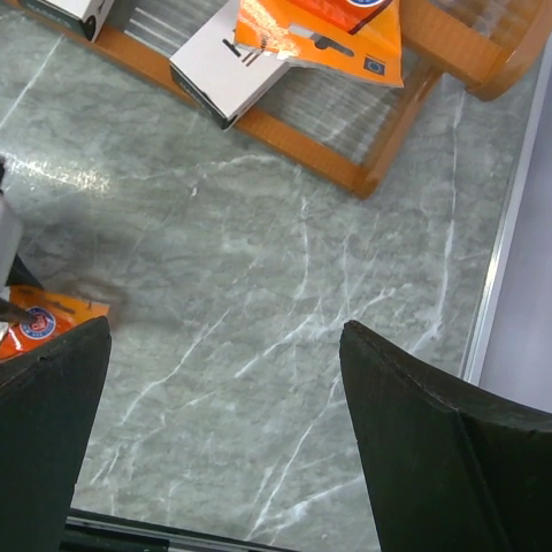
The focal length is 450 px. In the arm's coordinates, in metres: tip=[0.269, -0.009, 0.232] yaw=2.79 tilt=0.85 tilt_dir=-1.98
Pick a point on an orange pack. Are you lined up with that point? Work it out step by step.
Orange pack: at (352, 37)
Going straight down, the gripper lands at: (216, 288)
Offset right in the picture: about 0.055 m
Offset up in the picture: about 0.116 m
Picture right, in the arm's axes = (cos(yaw), sin(yaw)) = (cos(2.79), sin(2.79)) = (-0.939, 0.344)
Picture up, in the arm's axes = (-sin(yaw), cos(yaw)) = (-0.344, -0.939)
Move = offset right * picture right + offset up * picture up = 0.055 * (-0.939, 0.344) + 0.116 * (-0.344, -0.939) = (-0.092, -0.090) m
Target = tip + move = (0.269, -0.009) + (-0.092, -0.090) = (0.177, -0.099) m
Length of the move = sqrt((-0.092)^2 + (-0.090)^2) = 0.129 m
Lined up (within 0.02 m)? 0.129 >= 0.02, so no
